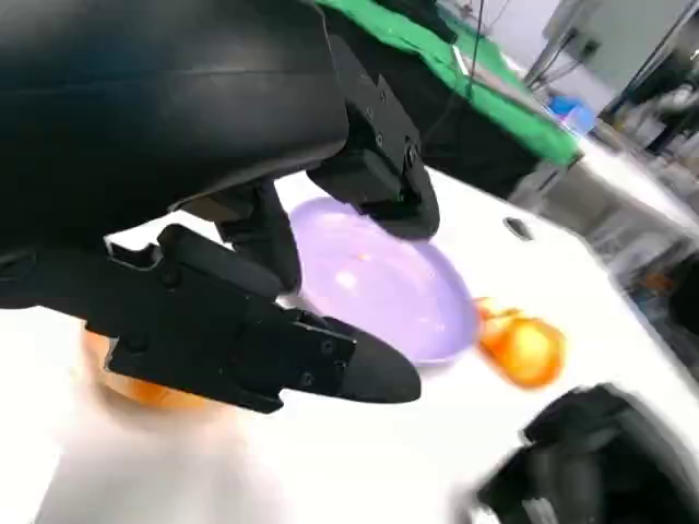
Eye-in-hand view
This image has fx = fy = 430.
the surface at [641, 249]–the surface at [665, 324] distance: 44.6 centimetres.
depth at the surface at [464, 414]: 34.3 centimetres.
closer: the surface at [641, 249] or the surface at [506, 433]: The surface at [506, 433].
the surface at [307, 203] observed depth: 39.2 centimetres.
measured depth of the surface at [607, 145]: 147.3 centimetres.
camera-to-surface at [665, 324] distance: 229.6 centimetres.
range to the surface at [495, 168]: 99.8 centimetres.
